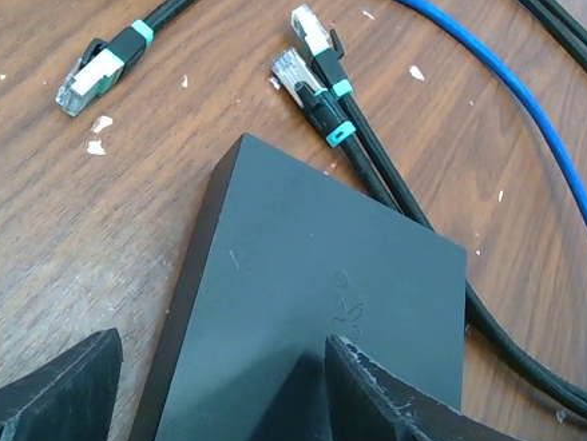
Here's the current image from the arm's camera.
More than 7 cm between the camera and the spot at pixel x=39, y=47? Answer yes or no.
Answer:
Yes
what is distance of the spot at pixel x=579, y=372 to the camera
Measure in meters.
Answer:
0.257
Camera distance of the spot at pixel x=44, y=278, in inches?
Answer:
5.7
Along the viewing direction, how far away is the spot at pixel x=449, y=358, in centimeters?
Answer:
18.1
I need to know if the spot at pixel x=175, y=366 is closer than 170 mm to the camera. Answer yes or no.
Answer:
Yes
